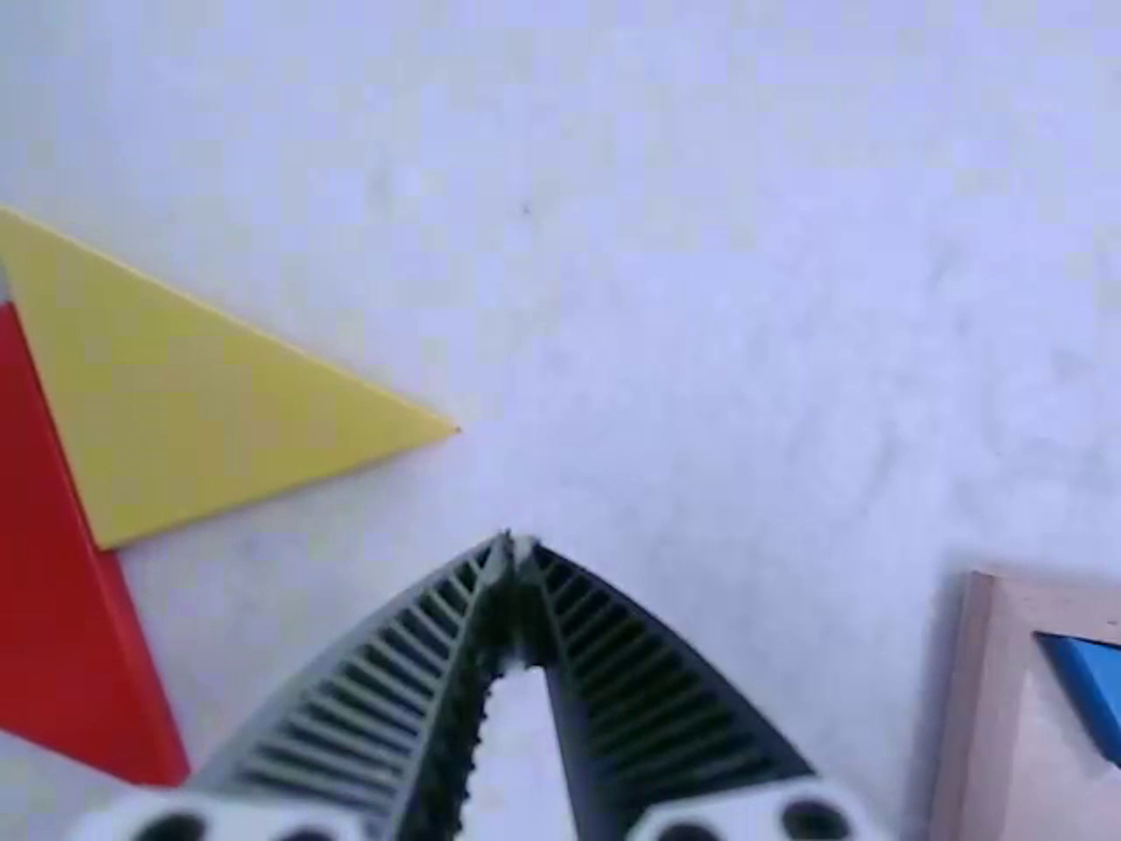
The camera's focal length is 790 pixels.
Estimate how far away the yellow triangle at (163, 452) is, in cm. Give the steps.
Physical span ≈ 4.3 cm
Edges: (120, 543), (228, 317)
Span in the image = √((228 - 120)² + (543 - 317)²) = 250 px
Depth = focal length × physical span / span in the image = 790 × 4.3 / 250 = 13.6 cm
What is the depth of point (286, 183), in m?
0.14
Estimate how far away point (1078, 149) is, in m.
0.15
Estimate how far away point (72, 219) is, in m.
0.14
